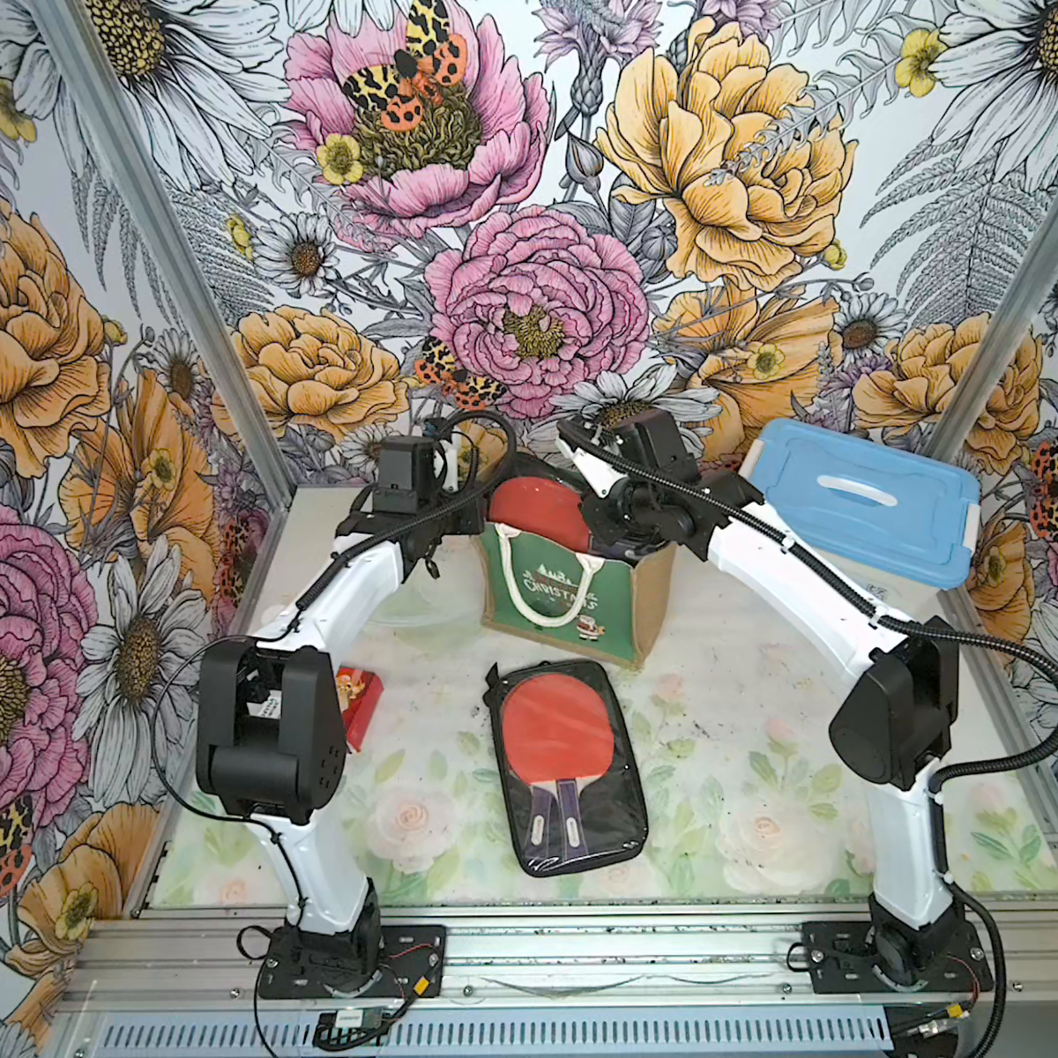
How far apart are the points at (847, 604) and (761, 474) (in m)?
0.484
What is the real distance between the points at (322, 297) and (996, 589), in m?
1.143
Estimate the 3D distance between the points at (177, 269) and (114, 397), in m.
0.219
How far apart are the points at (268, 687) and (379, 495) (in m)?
0.261
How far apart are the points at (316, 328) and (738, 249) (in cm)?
64.1
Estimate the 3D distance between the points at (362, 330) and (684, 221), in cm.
50.8
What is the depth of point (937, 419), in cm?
116.9
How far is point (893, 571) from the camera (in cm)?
91.2
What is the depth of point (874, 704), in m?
0.503
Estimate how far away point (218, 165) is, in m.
0.855
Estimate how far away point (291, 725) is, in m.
0.494
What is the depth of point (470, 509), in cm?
83.9
